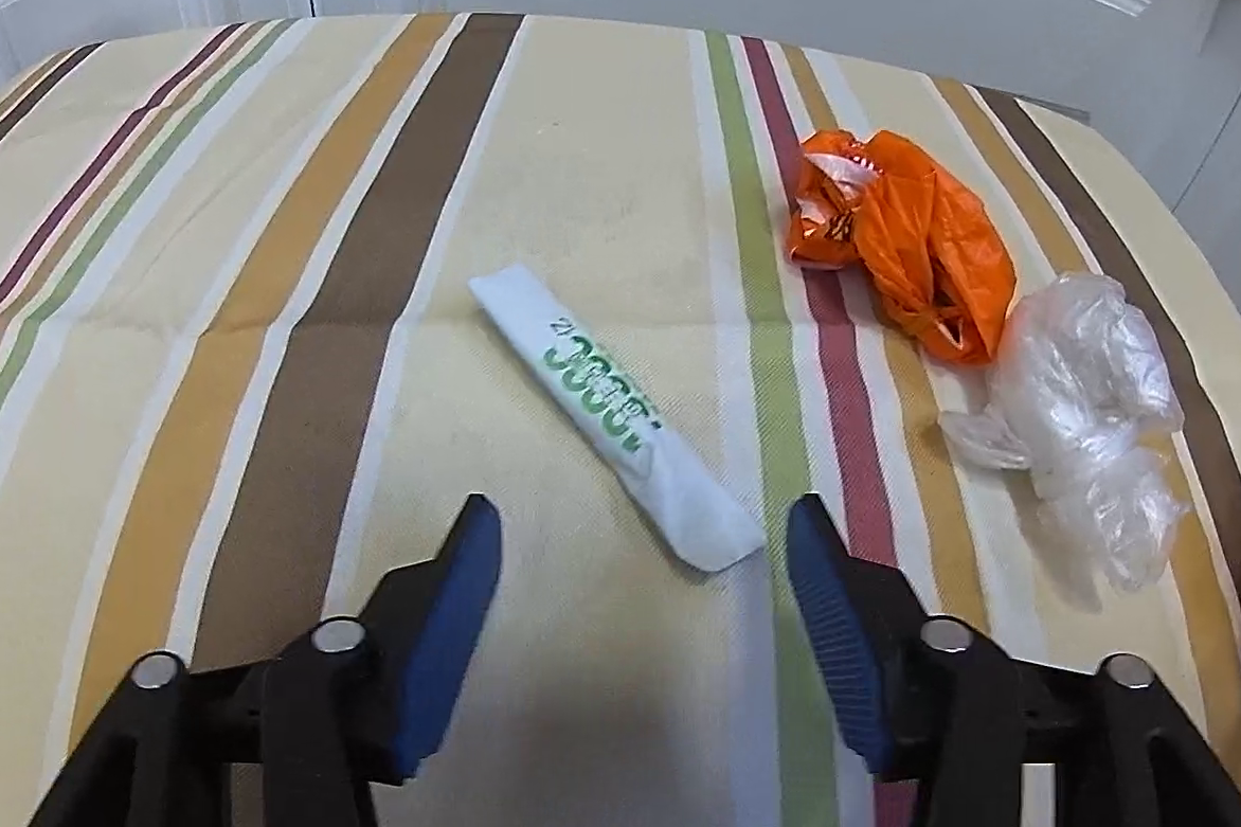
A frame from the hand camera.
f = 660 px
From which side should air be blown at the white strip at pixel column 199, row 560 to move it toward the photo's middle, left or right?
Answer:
left
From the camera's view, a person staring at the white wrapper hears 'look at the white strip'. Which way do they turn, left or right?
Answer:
left
